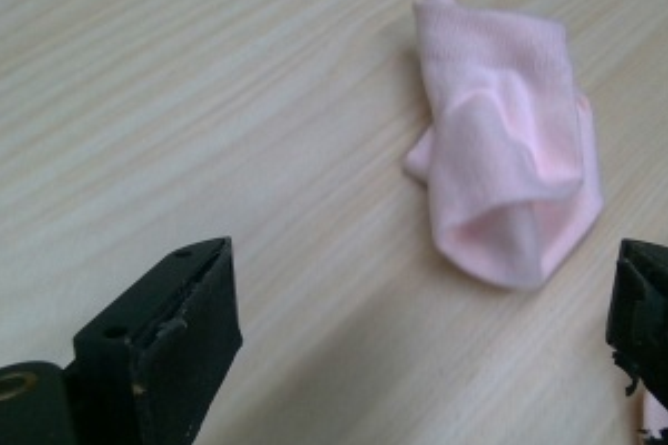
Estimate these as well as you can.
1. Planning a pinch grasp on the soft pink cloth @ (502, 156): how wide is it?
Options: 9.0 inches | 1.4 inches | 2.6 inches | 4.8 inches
2.6 inches
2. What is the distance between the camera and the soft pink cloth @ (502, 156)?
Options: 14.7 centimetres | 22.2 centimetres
14.7 centimetres
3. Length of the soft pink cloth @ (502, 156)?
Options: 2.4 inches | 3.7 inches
3.7 inches
